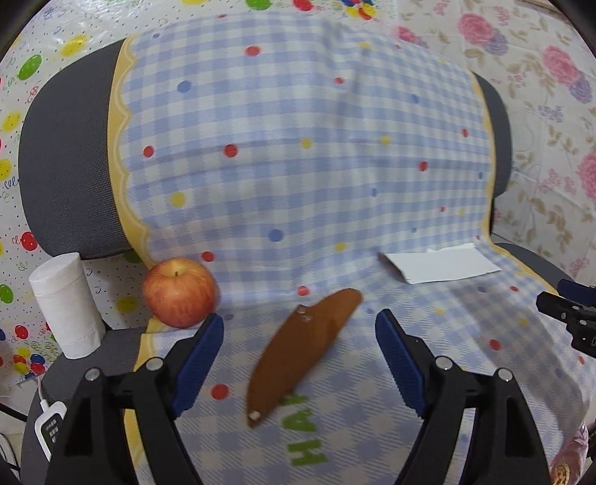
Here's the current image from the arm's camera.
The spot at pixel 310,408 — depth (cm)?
Its depth is about 14.1 cm.
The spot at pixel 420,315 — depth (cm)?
Its depth is about 21.2 cm.
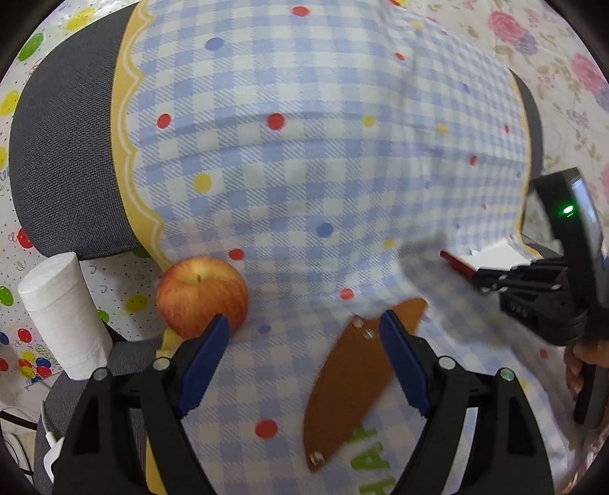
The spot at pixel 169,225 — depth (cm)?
Its depth is about 16.8 cm.
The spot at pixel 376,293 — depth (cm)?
Its depth is about 24.9 cm.
